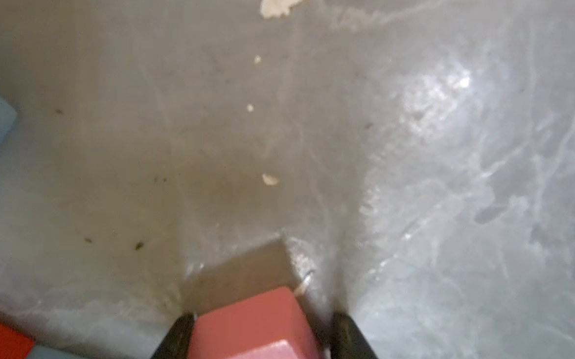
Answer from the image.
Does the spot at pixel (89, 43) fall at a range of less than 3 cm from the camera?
no
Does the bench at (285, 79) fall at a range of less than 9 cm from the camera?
yes
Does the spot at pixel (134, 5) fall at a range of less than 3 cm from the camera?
no
